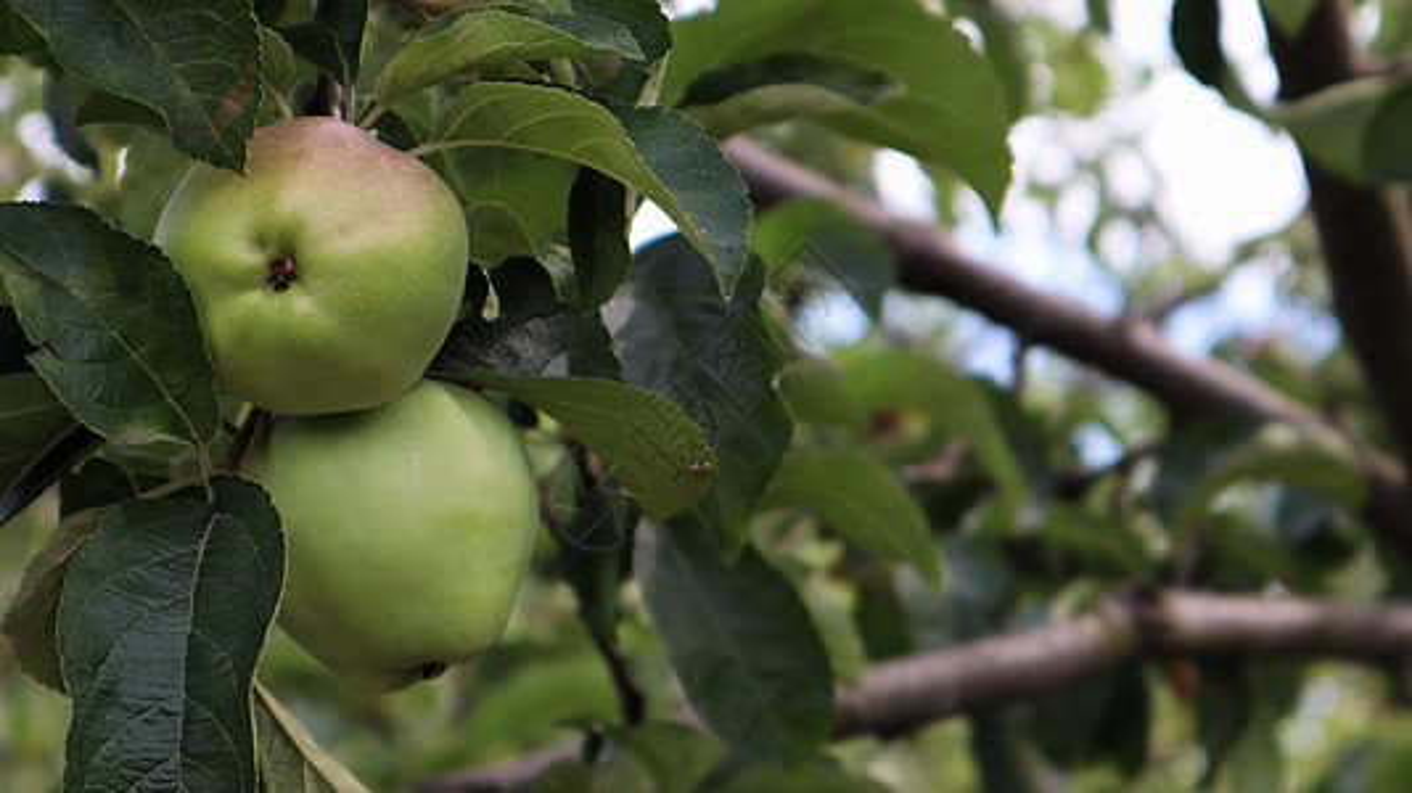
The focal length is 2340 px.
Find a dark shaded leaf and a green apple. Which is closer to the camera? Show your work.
Dark shaded leaf: at (709, 371), depth ≈ 61.4 cm
Green apple: at (318, 265), depth ≈ 49.7 cm
Comparison: 49.7 < 61.4
Closer: green apple
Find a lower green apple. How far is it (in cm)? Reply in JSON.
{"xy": [400, 532], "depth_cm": 51.5}
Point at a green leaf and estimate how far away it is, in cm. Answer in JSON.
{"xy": [593, 151], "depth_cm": 51.8}
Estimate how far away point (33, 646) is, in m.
0.546
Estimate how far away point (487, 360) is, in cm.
55.0
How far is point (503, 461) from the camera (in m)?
0.537
